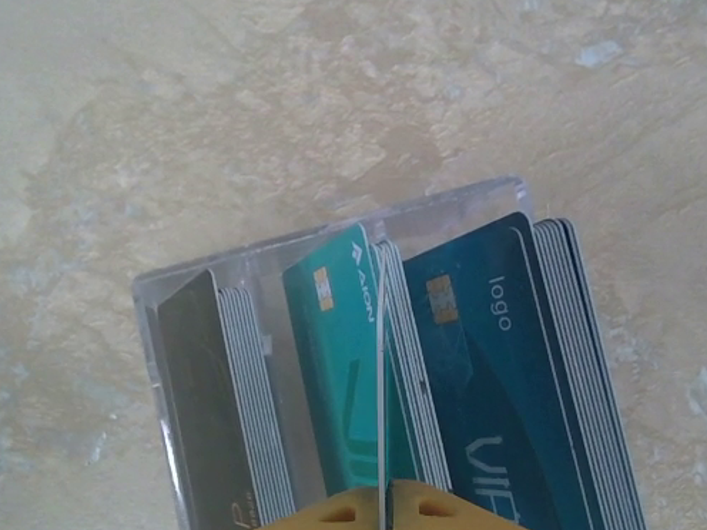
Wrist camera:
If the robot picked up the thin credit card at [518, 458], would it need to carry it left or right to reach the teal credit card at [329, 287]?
left
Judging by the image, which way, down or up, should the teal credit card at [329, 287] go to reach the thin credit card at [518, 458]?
down
